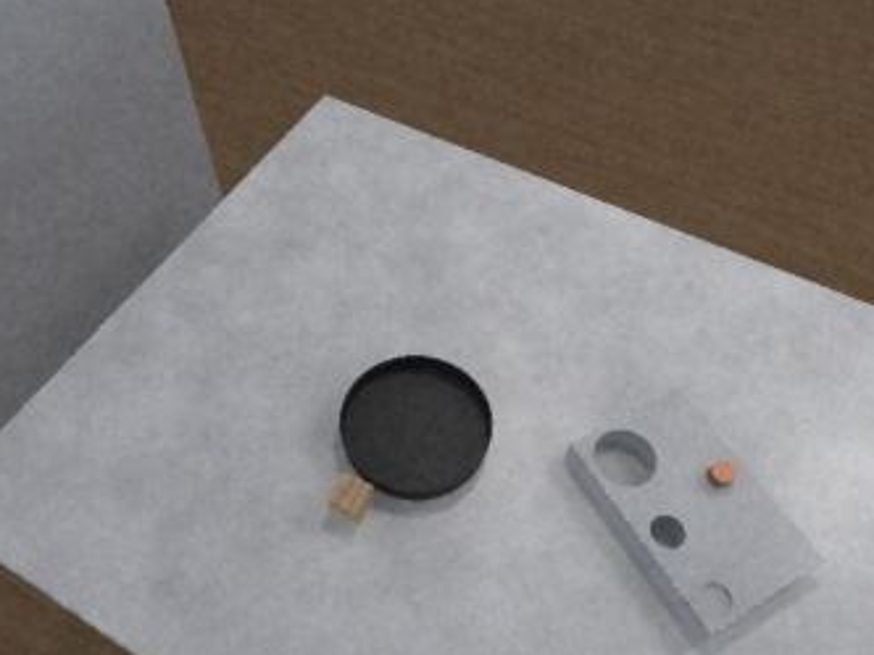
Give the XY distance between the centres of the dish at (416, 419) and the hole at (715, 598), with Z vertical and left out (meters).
0.240
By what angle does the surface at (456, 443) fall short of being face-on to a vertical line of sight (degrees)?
0
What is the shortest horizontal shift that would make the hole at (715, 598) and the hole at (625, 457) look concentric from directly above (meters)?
0.111
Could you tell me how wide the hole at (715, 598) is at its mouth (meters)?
0.022
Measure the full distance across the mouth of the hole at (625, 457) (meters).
0.047
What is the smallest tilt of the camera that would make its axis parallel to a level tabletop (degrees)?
55
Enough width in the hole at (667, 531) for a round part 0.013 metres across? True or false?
true
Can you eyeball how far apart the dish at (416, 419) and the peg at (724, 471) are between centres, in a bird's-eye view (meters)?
0.226
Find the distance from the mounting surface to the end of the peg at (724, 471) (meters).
0.011
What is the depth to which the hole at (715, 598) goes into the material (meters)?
0.004
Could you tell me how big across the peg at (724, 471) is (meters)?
0.018
